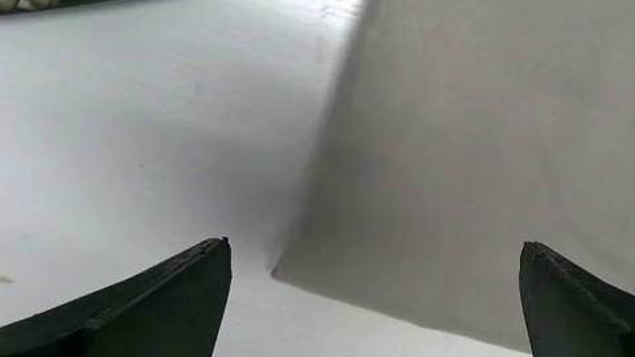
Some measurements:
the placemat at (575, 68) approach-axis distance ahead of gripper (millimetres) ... 155
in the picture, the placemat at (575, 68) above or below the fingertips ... above
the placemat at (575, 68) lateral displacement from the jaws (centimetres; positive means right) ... 10.6
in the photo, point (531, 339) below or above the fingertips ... below
